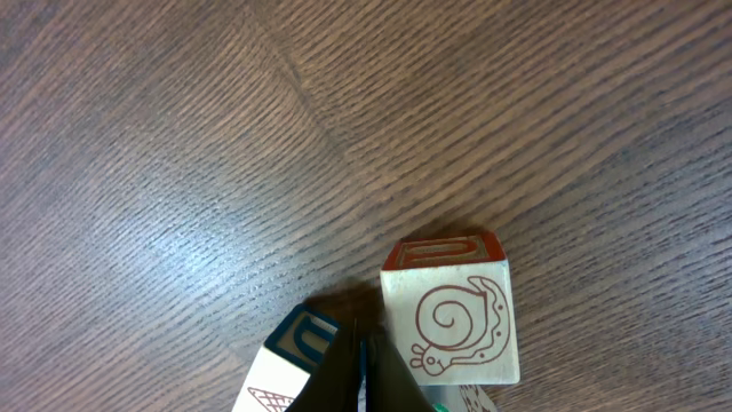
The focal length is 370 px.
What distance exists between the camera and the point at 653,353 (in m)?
0.106

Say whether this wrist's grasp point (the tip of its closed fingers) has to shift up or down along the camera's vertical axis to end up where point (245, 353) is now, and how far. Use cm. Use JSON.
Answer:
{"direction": "down", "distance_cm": 2.0}

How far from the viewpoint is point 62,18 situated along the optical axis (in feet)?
0.435

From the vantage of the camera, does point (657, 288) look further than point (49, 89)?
No

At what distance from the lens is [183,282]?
13.8 centimetres

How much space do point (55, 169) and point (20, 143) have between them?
1.9 centimetres

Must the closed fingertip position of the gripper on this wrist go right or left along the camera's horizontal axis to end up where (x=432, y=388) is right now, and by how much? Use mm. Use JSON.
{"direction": "right", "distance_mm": 18}

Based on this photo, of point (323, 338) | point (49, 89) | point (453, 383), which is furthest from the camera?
point (49, 89)

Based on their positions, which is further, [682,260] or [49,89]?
[49,89]

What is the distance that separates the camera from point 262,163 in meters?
0.124

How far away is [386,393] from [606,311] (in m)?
0.083

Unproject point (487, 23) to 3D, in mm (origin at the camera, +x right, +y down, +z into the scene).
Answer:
(35, -50, 102)

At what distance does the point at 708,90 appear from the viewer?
9.4 centimetres

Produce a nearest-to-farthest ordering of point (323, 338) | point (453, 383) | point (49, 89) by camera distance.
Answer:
point (453, 383) < point (323, 338) < point (49, 89)

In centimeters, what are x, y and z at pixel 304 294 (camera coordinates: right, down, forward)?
(-2.0, 3.1, 12.8)

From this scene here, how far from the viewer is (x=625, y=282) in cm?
10.5

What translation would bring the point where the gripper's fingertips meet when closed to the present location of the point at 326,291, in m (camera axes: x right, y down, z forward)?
(-0.012, -0.006, 0.031)

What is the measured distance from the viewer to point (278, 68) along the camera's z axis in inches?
4.63

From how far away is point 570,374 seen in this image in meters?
0.113

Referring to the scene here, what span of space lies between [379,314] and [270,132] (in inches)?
2.75

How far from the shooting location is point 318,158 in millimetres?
119

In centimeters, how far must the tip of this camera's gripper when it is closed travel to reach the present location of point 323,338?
2.3

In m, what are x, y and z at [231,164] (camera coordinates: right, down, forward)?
(-0.045, -0.014, 0.126)

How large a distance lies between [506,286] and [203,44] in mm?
118

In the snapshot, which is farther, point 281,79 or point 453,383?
point 281,79

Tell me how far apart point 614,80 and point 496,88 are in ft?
0.098

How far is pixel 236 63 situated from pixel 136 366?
0.127 metres
